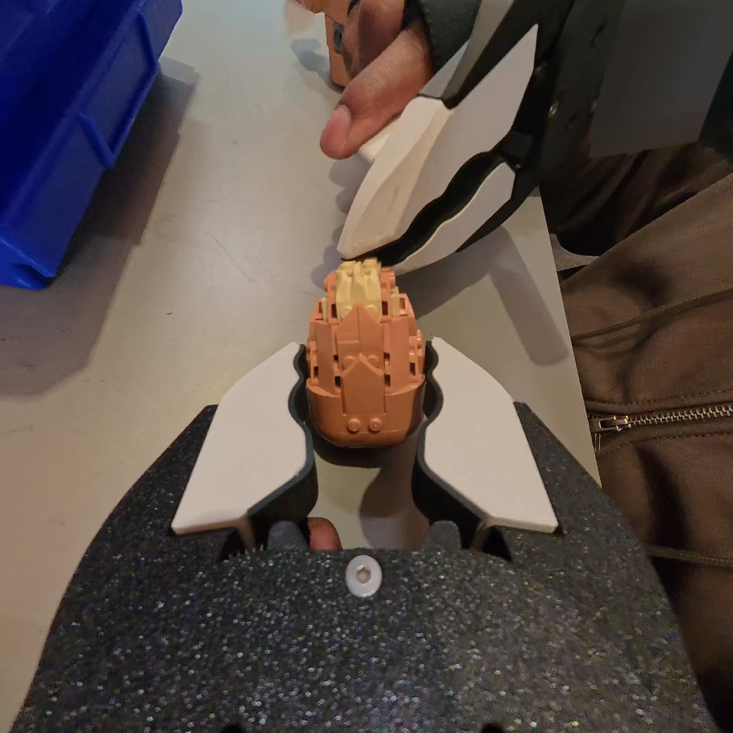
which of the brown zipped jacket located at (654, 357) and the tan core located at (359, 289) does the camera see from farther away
I think the brown zipped jacket.
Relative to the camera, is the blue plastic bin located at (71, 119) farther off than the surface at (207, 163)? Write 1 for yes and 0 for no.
0
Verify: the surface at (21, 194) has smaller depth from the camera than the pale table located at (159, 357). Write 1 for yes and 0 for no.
1
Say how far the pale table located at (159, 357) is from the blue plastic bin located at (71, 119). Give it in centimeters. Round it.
That's roughly 9 centimeters.
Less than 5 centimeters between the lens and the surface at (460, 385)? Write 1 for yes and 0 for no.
0
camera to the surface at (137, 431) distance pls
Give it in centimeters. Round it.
Close to 13 centimeters.
